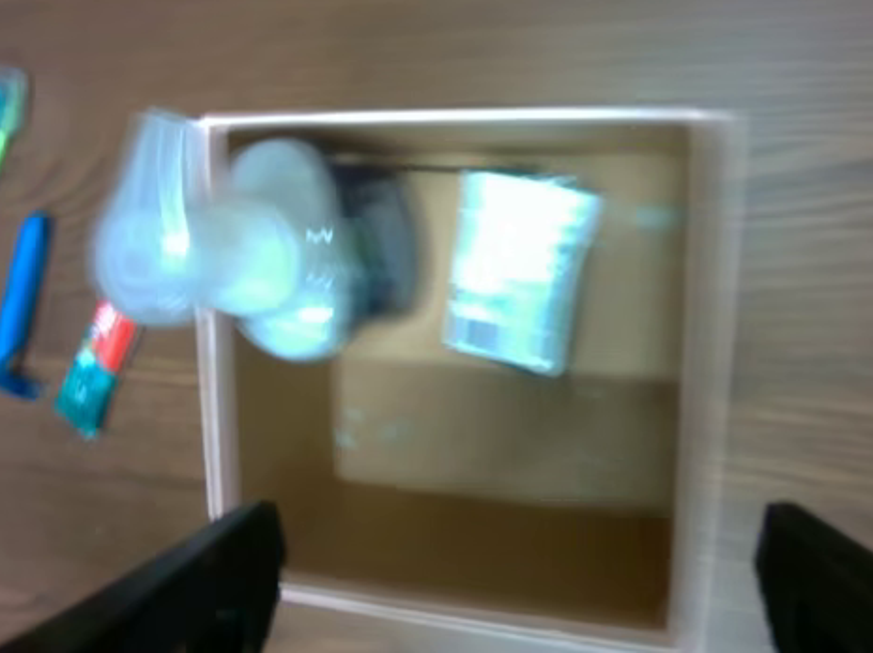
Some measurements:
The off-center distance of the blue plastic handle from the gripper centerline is 287 millimeters to the left.
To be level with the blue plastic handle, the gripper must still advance 265 millimeters.
